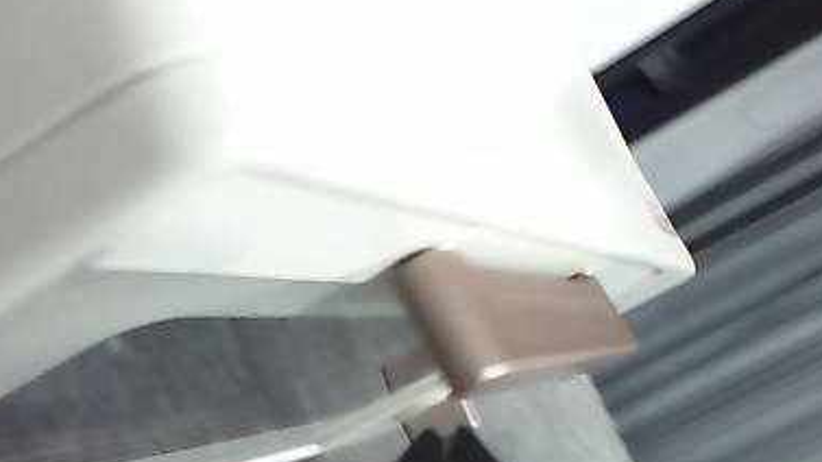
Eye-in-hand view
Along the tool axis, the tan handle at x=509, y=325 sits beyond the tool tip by 75 mm.
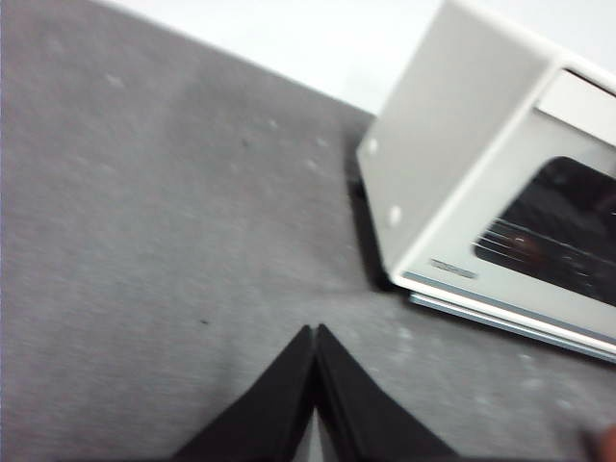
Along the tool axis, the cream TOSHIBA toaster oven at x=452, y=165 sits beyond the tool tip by 180 mm.
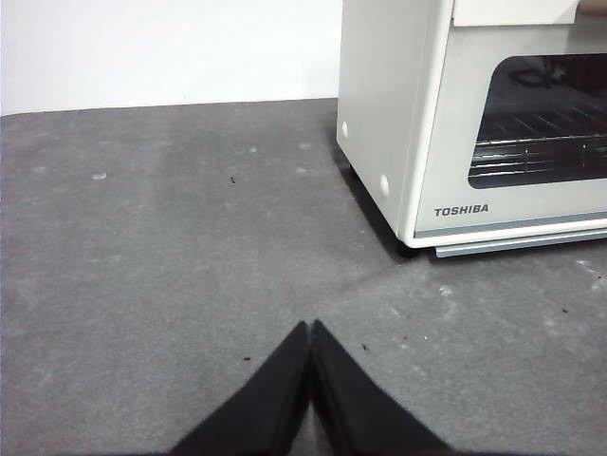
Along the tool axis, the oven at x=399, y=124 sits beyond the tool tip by 198 mm.
